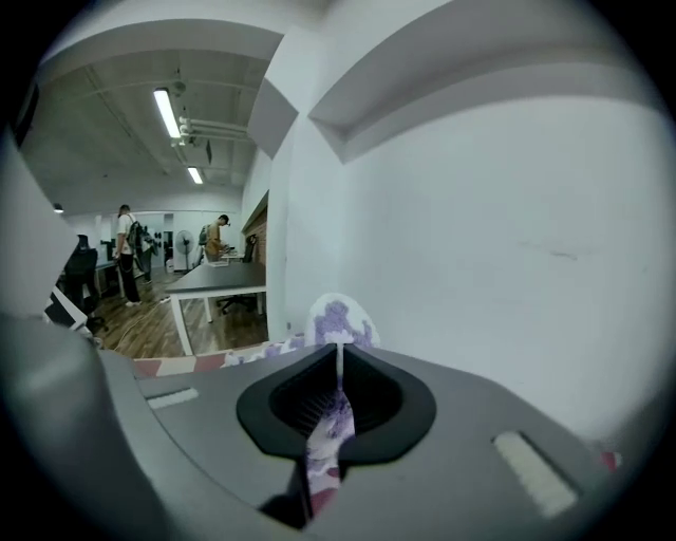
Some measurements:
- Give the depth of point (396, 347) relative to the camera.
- 37.8 cm
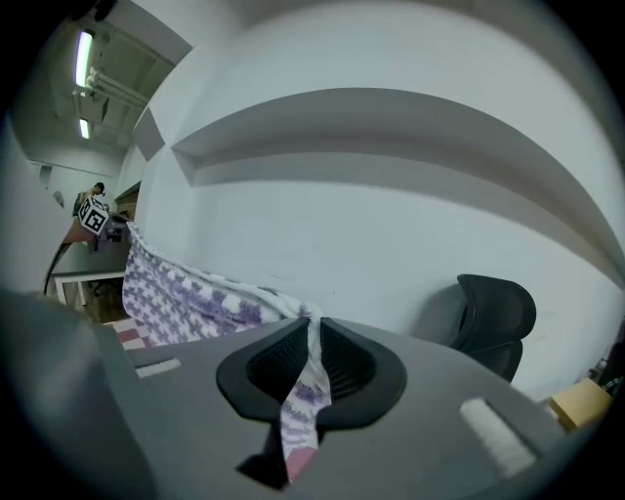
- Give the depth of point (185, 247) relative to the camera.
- 57.9 cm
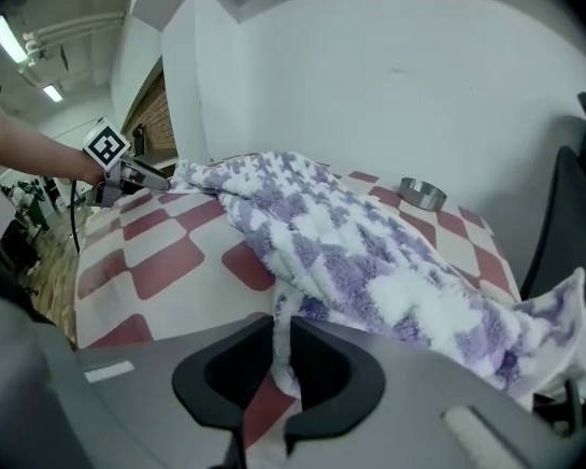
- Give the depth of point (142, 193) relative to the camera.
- 32.1 cm
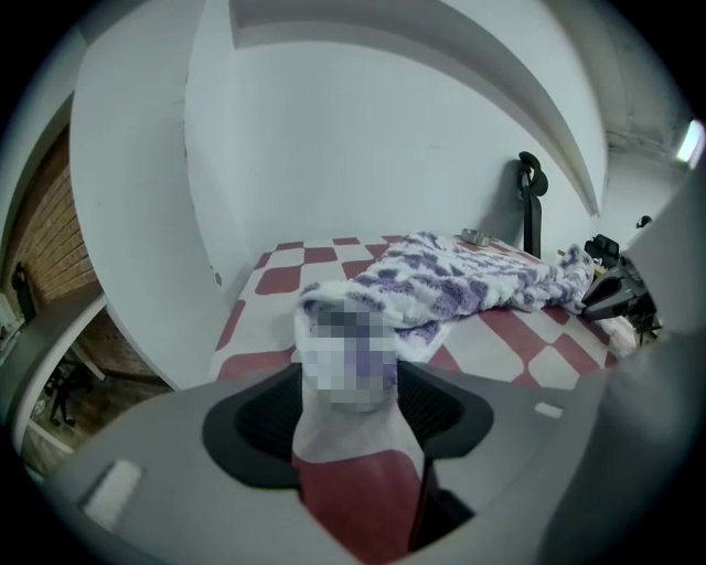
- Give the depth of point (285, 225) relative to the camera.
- 42.3 cm
